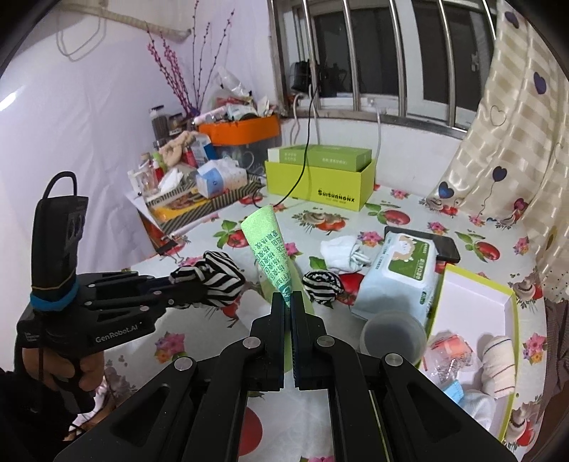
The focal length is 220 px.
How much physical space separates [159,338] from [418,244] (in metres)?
0.399

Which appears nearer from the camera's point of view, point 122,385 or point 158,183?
point 122,385

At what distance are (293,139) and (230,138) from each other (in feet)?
0.728

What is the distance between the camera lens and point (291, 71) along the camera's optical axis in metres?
0.597

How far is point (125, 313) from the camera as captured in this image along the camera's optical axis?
116 millimetres

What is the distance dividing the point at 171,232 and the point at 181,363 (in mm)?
508

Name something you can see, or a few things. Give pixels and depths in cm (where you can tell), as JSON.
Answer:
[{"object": "green cloth", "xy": [271, 249], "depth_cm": 12.2}, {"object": "open lime-edged box", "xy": [473, 302]}, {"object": "dark phone", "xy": [448, 249], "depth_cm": 33.8}, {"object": "white sock", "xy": [341, 254], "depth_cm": 31.5}]

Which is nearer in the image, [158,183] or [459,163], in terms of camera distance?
[459,163]

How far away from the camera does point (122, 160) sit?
82.8cm

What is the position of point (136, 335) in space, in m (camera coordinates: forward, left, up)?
(0.114, 0.100, -0.064)

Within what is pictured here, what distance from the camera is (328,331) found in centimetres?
25.7

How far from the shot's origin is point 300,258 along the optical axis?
378mm

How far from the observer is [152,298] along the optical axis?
0.464 feet

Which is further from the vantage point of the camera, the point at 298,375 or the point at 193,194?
the point at 193,194

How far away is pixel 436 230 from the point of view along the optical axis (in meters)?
0.406

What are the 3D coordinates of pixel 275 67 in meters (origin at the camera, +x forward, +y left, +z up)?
(0.591, 0.029, 0.616)

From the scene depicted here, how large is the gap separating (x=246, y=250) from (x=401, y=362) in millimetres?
373

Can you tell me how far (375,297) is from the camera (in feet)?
0.775
